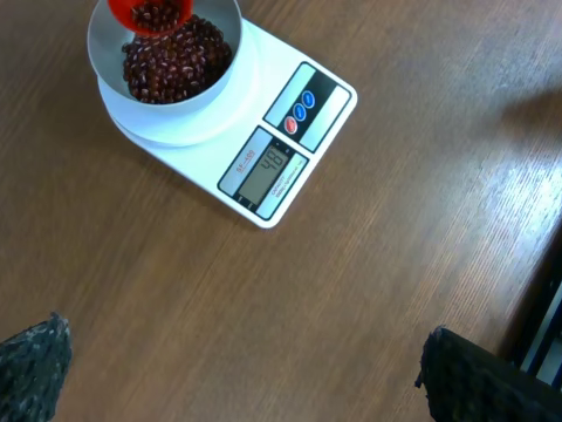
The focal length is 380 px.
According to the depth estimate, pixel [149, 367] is 32.6 centimeters from the camera.
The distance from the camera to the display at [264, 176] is 33.6 centimeters.
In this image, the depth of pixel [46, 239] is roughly 34.1 centimeters.
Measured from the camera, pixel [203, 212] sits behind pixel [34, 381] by 27.2 centimeters.
